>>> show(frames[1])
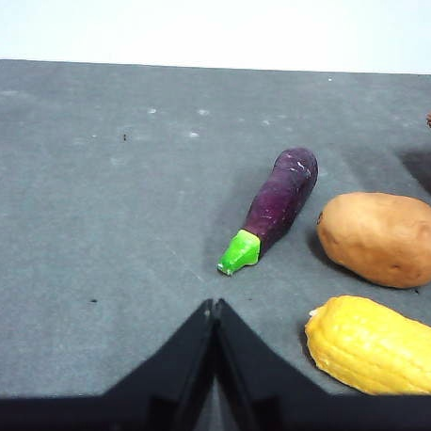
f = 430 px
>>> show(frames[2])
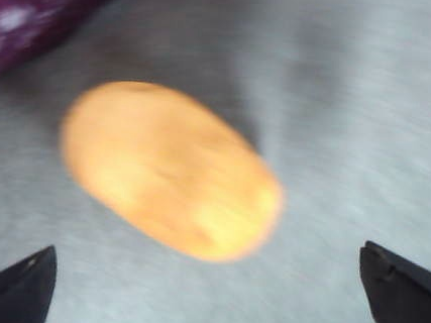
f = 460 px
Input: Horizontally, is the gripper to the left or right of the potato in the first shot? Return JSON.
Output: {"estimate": "left"}
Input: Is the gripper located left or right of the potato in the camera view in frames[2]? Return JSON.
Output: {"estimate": "right"}
